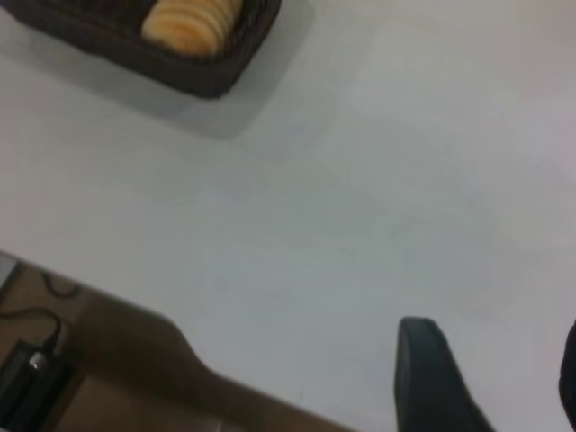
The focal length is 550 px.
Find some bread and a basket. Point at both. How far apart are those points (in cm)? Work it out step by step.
Bread: at (191, 23), depth ~ 42.9 cm
Basket: at (193, 77), depth ~ 43.3 cm
Offset in the image plane ~ 4.0 cm
Depth offset = 43.3 - 42.9 = 0.4 cm
Total distance = sqrt(offset in the image plane**2 + depth offset**2) = sqrt(4.0**2 + 0.4**2) = 4.0 cm
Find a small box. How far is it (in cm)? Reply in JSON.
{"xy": [26, 367], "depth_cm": 117.8}
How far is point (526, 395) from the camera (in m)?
0.40
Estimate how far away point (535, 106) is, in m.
0.51
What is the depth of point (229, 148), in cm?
49.1
